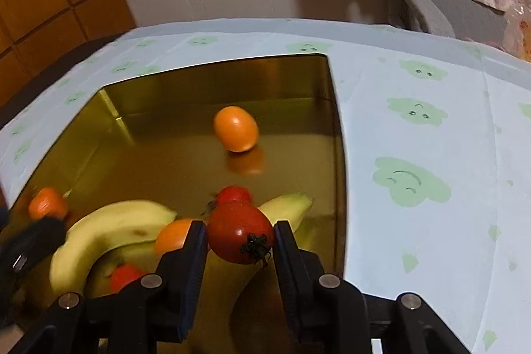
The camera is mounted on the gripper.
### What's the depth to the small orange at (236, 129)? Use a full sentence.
The distance between the lens and the small orange at (236, 129) is 22.9 centimeters.

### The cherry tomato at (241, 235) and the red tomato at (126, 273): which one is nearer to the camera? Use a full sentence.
For the cherry tomato at (241, 235) versus the red tomato at (126, 273), closer to the camera is the cherry tomato.

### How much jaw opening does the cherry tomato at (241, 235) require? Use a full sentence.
The estimated width of the cherry tomato at (241, 235) is 2.8 centimeters.

